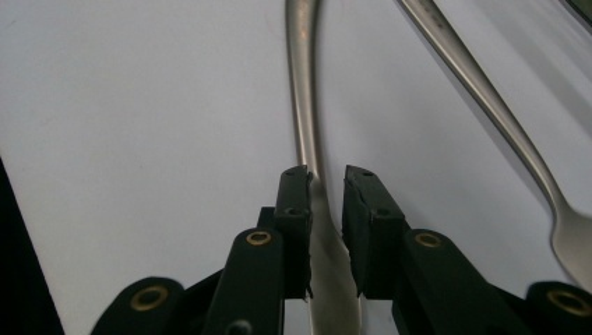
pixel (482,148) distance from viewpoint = 12.8 cm
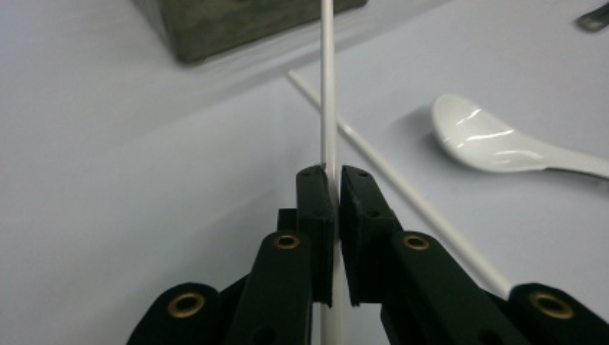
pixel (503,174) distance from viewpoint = 17.4 cm
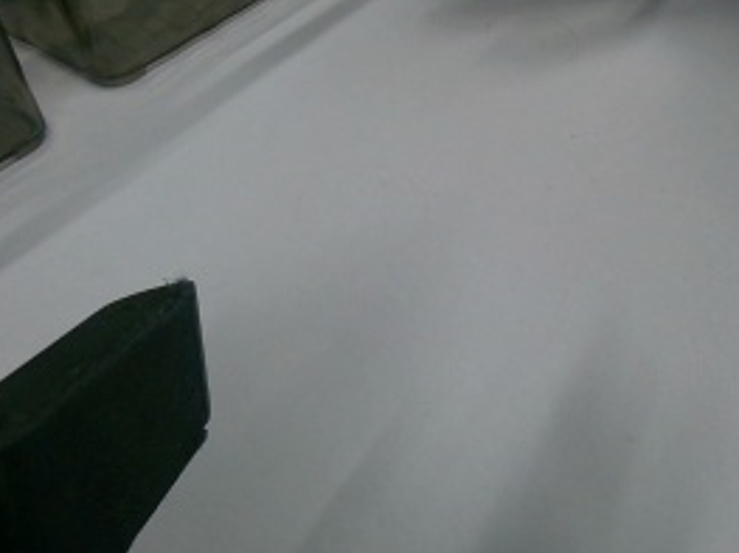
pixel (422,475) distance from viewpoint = 14.0 cm
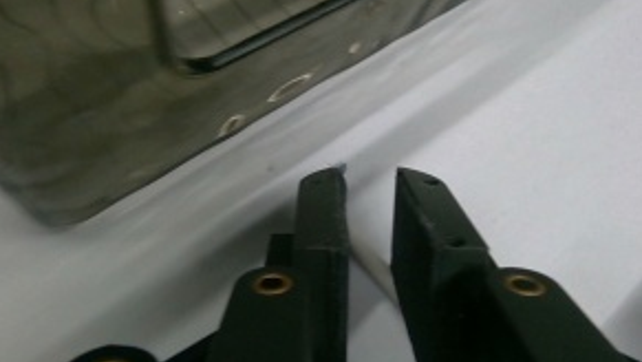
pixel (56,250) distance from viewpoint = 10.8 cm
